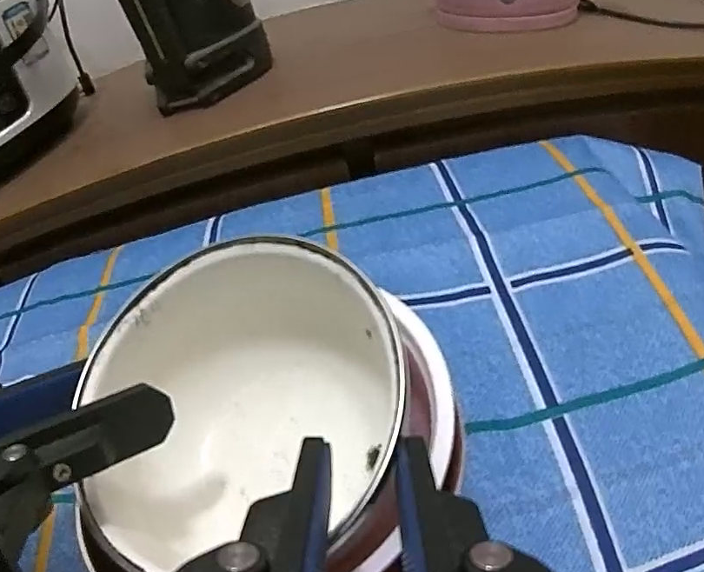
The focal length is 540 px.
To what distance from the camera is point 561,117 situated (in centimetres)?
37.6

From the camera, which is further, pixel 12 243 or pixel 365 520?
pixel 12 243

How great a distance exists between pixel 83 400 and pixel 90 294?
0.20m

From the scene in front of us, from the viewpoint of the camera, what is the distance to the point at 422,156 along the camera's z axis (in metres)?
0.39

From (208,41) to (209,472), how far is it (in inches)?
14.31

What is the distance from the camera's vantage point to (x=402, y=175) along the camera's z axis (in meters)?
0.36

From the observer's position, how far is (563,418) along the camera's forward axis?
200mm

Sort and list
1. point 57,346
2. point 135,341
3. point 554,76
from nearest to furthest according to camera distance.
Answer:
point 135,341 < point 57,346 < point 554,76

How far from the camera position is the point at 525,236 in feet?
0.93

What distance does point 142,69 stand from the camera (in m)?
0.62

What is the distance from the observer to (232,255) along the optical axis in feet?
0.55

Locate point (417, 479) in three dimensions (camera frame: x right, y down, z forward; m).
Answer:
(0.013, 0.038, 0.100)

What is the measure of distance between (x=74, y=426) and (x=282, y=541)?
0.240 feet

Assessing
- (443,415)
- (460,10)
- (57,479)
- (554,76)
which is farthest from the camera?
(460,10)

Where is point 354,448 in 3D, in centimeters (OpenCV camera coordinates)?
(0.1, 5.0, 15.7)

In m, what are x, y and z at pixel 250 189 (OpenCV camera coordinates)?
(-0.076, -0.073, 0.391)

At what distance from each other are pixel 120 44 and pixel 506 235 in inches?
25.36

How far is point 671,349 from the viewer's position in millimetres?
210

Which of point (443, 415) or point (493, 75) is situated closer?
point (443, 415)

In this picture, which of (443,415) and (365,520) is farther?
(443,415)

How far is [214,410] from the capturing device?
7.08 inches

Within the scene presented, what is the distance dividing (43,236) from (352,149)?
26.7cm

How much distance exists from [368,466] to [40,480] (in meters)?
0.09
